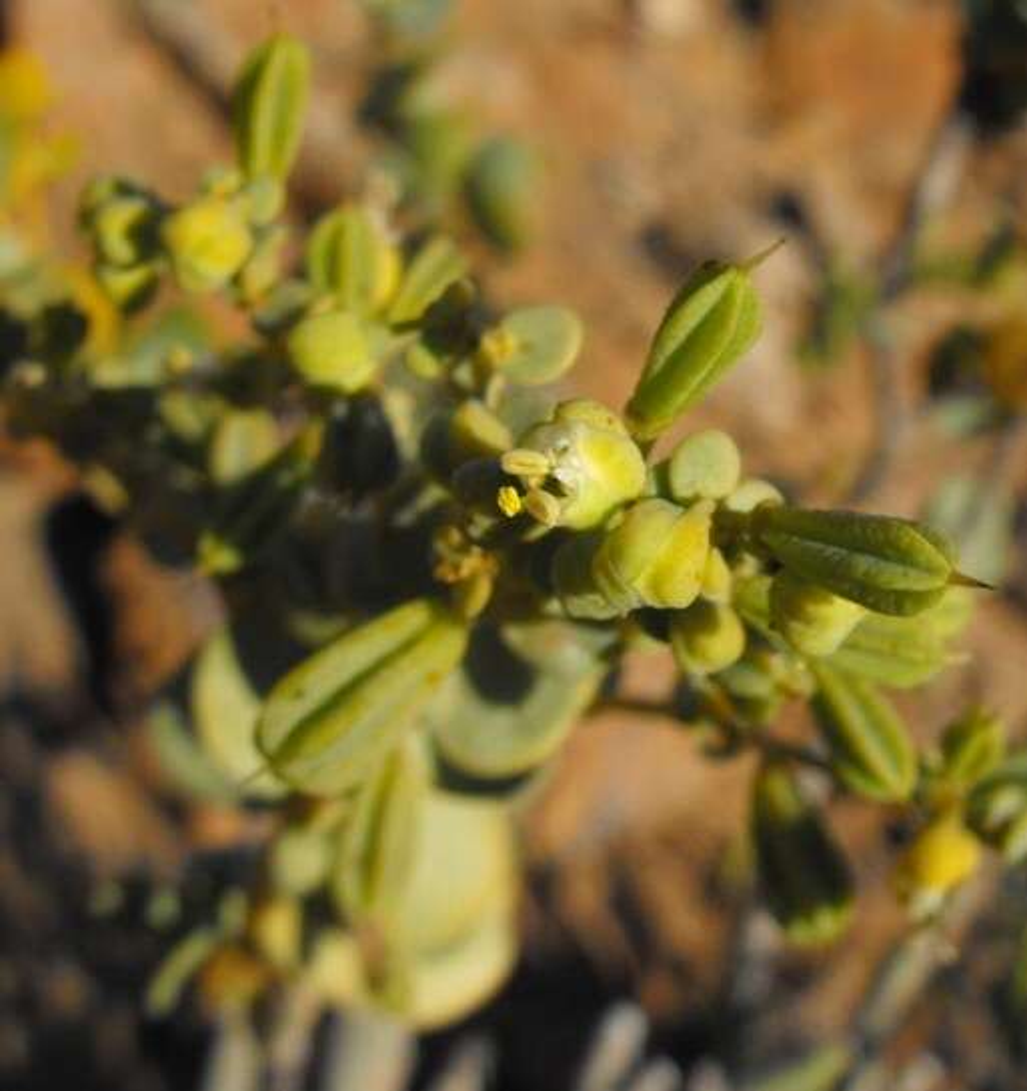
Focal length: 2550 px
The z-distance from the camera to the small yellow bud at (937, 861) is 0.18 m.
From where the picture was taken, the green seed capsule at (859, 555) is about 0.15 m away.
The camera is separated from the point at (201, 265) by 0.18 m.
